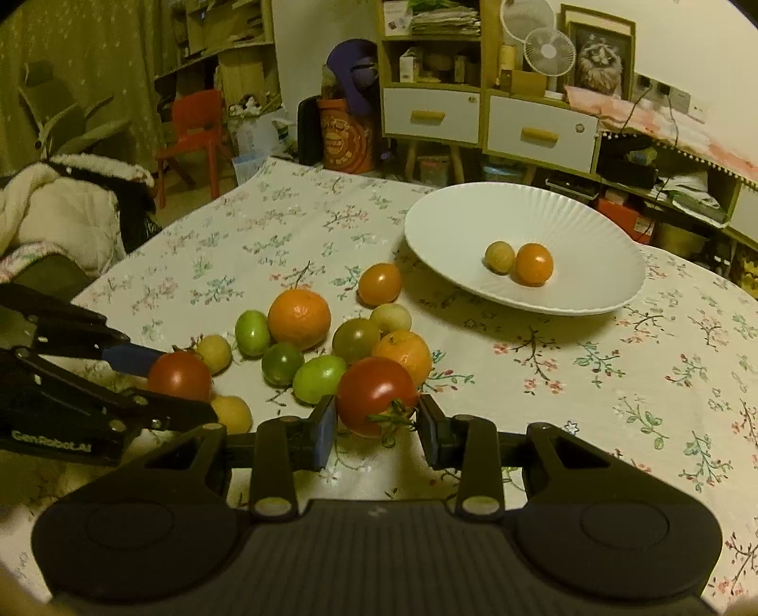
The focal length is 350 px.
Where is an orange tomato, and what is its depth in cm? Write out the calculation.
Position in the image: (380, 285)
Edge pixels: (357, 291), (400, 277)
Size in the image = √((400 − 357)² + (291 − 277)²) = 45 px
Actual size ≈ 3.3 cm
Depth = focal length × actual size ÷ size in the image = 350 × 3.3 ÷ 45 = 25.7 cm
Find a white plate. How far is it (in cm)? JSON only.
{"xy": [451, 227], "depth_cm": 30.5}
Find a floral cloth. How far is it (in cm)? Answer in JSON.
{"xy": [656, 381], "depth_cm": 18.4}
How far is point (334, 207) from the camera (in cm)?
38.8
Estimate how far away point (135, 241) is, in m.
0.500
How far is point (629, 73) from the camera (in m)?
0.754
